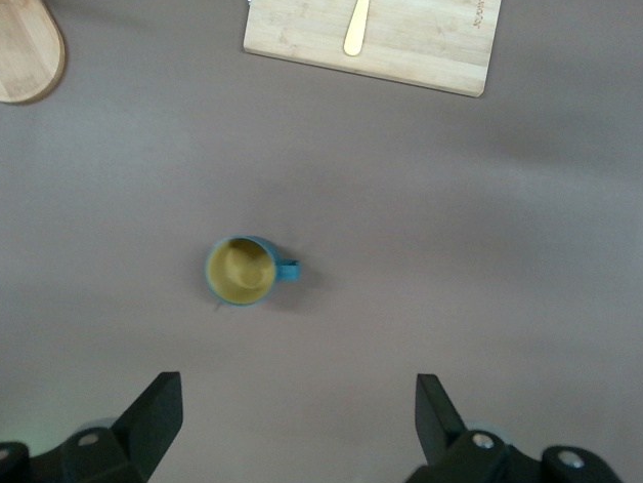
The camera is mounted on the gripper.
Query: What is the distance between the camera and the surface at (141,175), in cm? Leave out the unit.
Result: 54.8
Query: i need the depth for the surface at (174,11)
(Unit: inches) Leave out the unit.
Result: 21.3
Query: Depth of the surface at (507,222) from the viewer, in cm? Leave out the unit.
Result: 56.1
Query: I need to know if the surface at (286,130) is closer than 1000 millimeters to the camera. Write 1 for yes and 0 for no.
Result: 1
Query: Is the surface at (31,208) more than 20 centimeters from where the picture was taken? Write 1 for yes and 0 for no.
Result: 1
